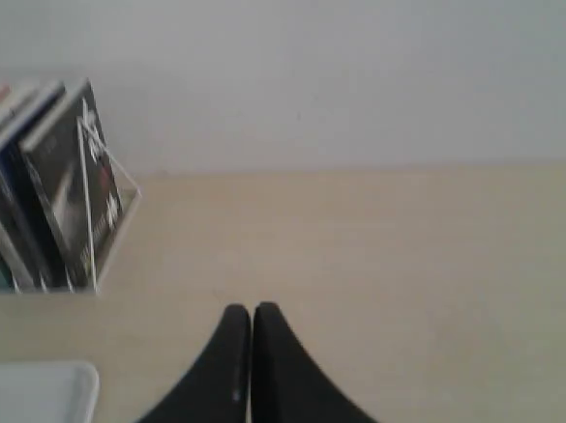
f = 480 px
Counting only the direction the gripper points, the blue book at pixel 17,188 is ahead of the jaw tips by 330 mm.
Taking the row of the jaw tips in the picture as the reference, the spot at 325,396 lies below it.
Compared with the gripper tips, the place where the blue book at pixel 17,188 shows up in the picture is higher.
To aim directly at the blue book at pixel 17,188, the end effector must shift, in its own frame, down.
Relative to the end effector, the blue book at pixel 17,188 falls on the left.
